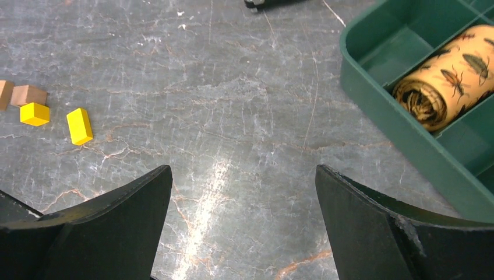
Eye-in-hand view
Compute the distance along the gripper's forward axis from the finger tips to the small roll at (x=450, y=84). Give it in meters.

0.081 m

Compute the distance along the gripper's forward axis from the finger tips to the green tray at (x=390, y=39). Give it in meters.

0.199 m

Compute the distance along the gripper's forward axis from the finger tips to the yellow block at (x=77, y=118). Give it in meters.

0.177 m

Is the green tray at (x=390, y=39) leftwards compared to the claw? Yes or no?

No

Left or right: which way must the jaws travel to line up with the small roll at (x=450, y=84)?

Right

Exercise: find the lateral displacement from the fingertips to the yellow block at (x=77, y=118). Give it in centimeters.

24.6 cm to the left

